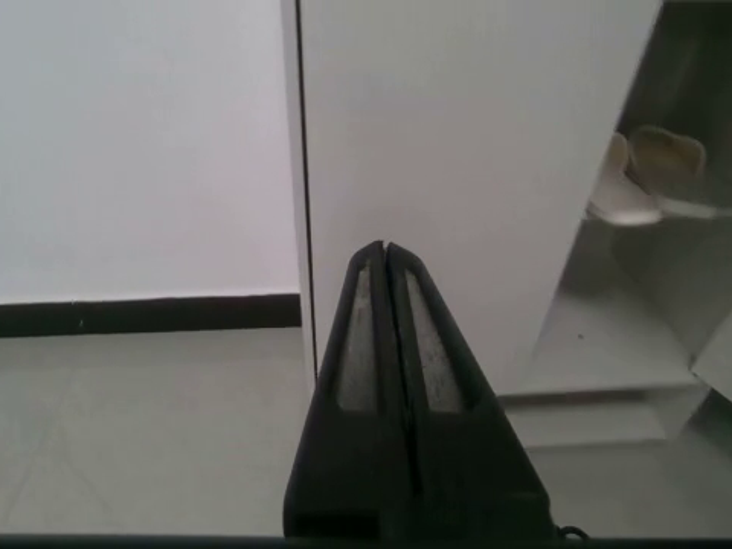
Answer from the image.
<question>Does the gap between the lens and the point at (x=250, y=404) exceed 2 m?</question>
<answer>no</answer>
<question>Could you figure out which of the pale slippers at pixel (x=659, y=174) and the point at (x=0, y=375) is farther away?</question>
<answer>The point at (x=0, y=375) is farther.</answer>
